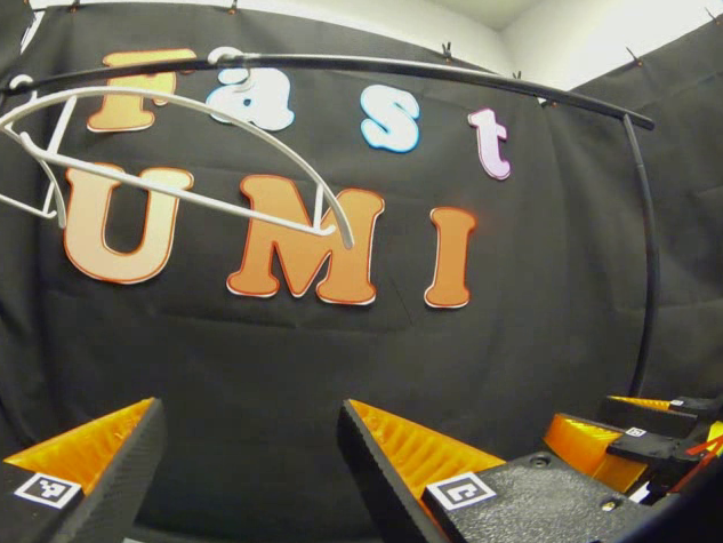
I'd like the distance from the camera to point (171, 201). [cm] About 73.2 cm
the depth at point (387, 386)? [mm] About 886 mm
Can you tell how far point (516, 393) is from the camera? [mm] About 1070 mm
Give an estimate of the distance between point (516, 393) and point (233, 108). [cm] About 128.0 cm
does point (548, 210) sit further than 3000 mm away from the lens No
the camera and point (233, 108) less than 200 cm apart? Yes
